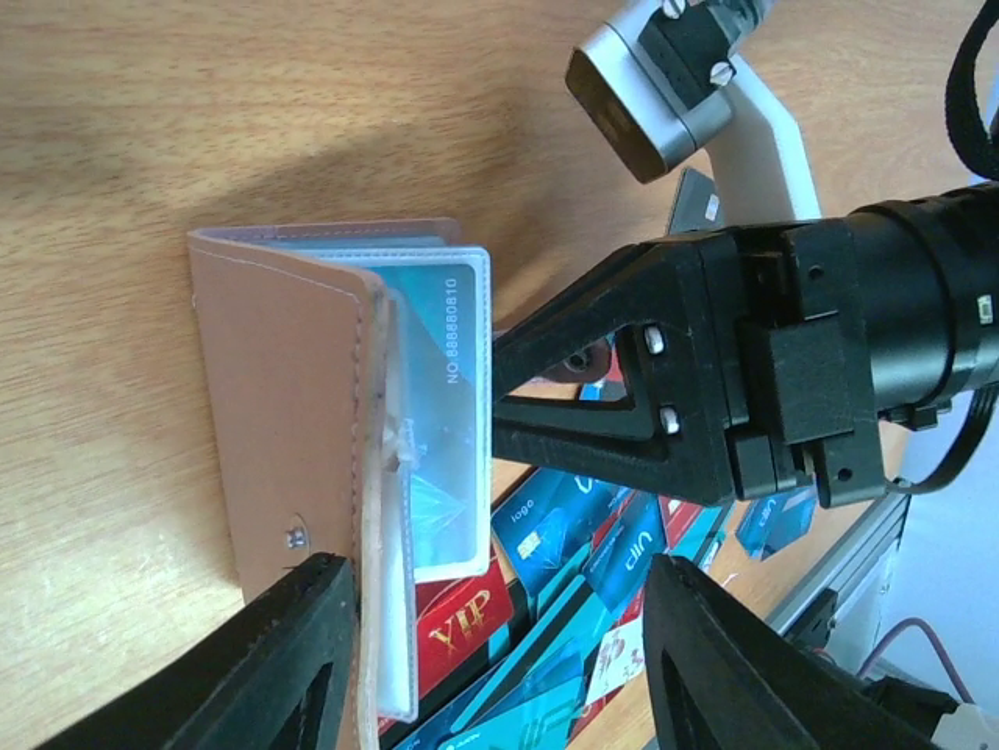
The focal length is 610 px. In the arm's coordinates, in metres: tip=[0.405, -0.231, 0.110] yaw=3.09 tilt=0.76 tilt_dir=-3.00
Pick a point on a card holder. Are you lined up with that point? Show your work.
Card holder: at (300, 328)
Spot straight below the gripper: (255, 411)
Offset right in the picture ≈ -0.011 m (measured parallel to the ground, though from here the point appears right of the landing spot)
Offset up in the picture ≈ 0.035 m
Picture right, in the arm's axes = (cos(yaw), sin(yaw)) = (cos(3.09), sin(3.09)) = (-0.999, 0.052)
Picture up, in the arm's axes = (-sin(yaw), cos(yaw)) = (-0.052, -0.999)
Move = offset right · picture right + offset up · picture up = -0.011 · (-0.999, 0.052) + 0.035 · (-0.052, -0.999) = (0.009, -0.036) m
Goal = tip + move = (0.405, -0.231) + (0.009, -0.036) = (0.414, -0.267) m
Distance to move = √(0.009² + (-0.036)²) = 0.037 m
Lined up (within 0.02 m)? 0.037 ≥ 0.02, so no
